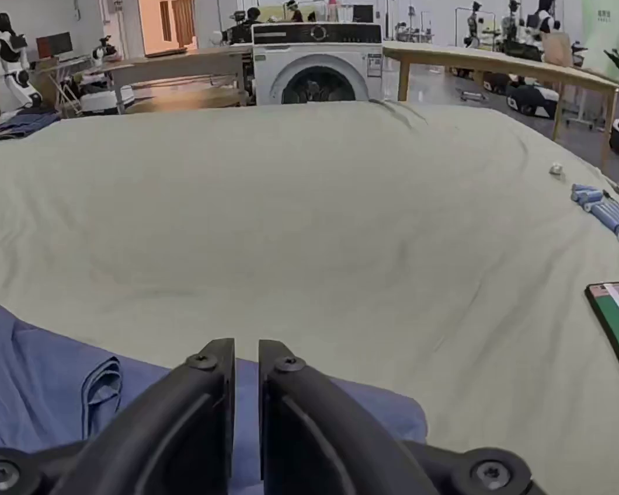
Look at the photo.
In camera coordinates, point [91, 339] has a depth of 0.26 meters.
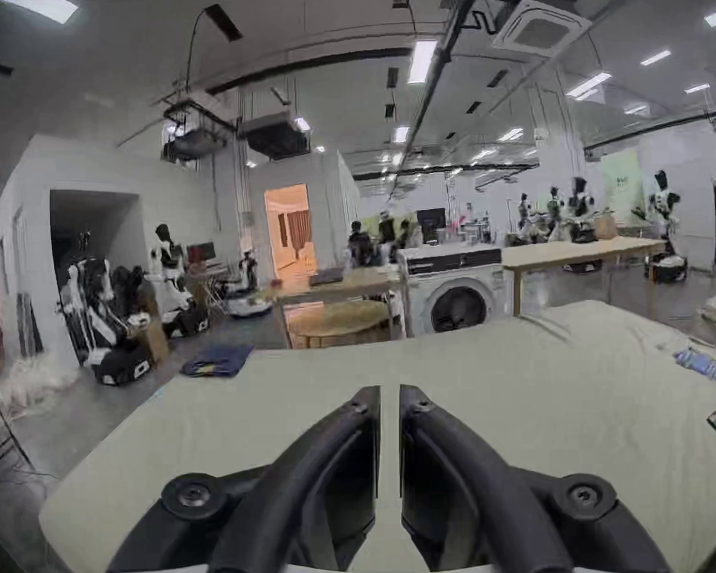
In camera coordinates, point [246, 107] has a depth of 5.19 meters.
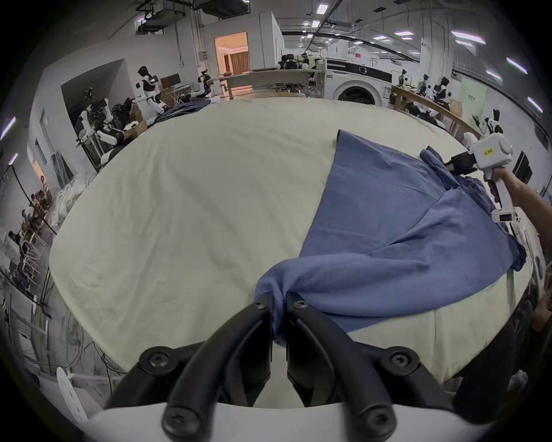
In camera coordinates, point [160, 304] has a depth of 0.13 meters.
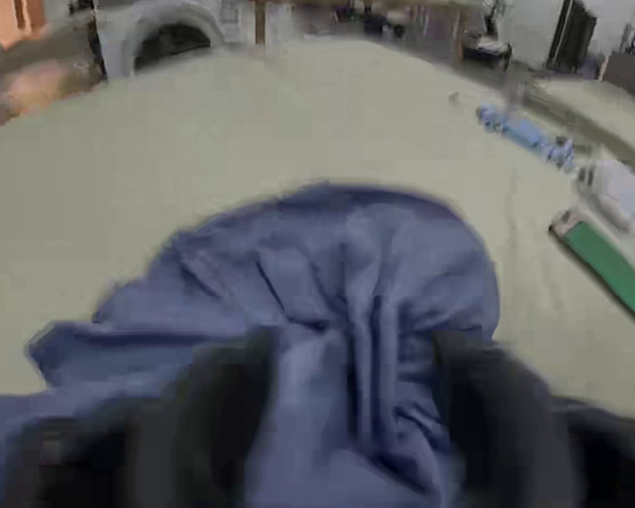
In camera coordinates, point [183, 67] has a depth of 0.63 meters.
